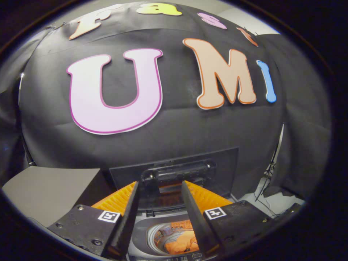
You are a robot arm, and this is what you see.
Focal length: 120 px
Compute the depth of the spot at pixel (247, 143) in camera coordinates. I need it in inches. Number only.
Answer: 17.2
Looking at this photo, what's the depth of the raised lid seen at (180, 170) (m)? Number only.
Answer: 0.275
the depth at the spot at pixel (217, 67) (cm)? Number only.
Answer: 32.6
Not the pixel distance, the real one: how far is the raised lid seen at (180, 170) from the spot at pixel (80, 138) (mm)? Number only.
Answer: 282
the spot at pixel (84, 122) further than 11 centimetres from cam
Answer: Yep.
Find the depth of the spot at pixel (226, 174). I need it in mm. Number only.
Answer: 315
